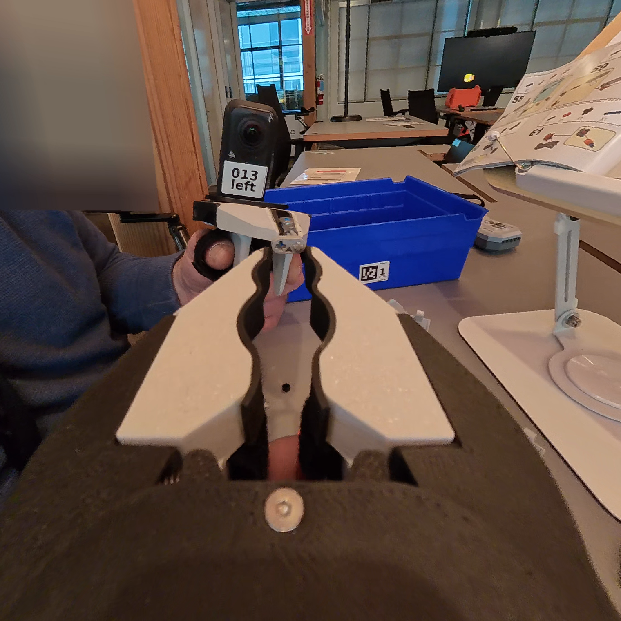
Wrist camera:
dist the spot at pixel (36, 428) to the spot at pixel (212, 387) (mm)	255
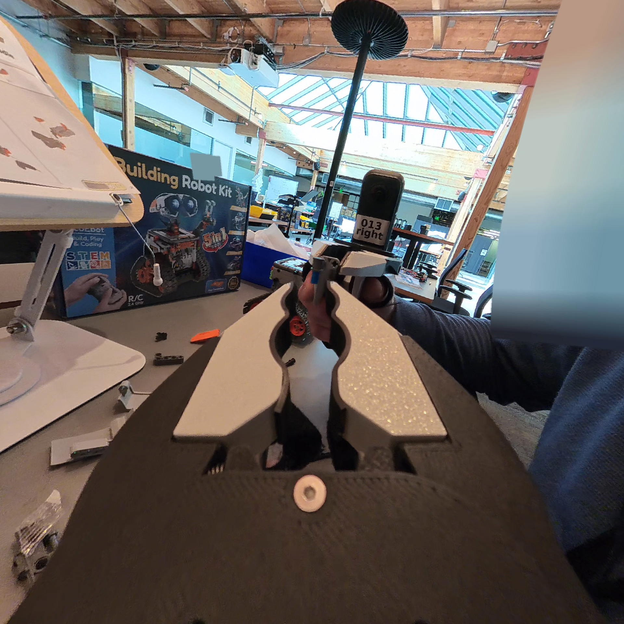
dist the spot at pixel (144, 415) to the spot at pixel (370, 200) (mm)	294
